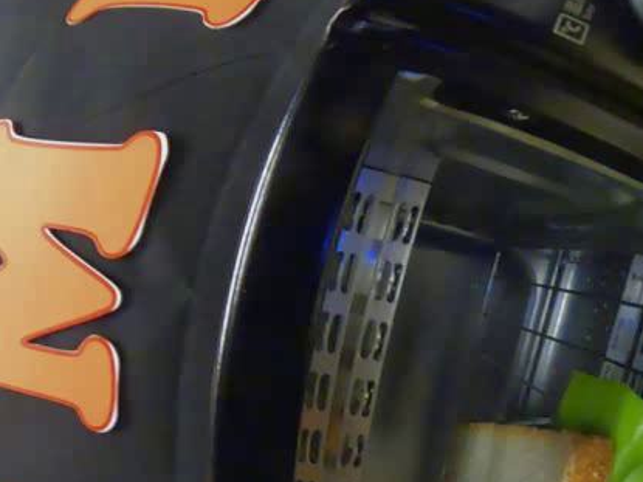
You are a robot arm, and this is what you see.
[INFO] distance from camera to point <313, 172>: 8.1 cm
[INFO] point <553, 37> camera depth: 7.2 cm
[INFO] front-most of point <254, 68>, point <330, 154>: Point <330, 154>
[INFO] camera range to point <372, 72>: 8.2 cm
